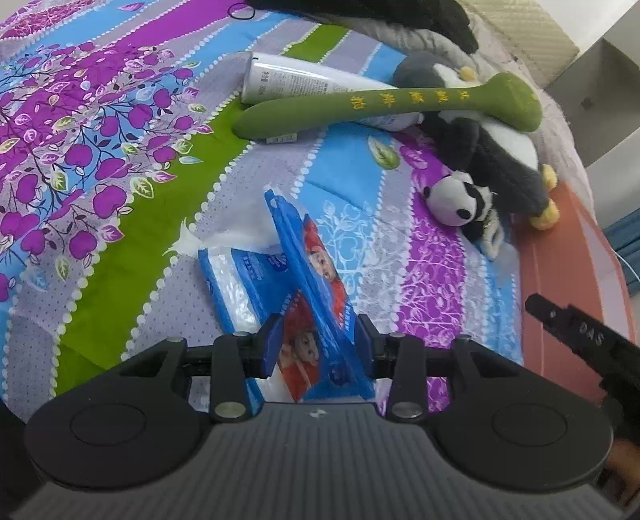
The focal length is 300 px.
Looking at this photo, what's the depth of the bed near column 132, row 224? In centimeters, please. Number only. 17.2
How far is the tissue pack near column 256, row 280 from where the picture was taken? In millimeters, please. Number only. 188
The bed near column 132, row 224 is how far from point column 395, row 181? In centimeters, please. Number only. 26.6
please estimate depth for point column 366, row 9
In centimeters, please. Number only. 41.9
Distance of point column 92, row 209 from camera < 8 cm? No.
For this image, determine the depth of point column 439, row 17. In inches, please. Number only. 18.1
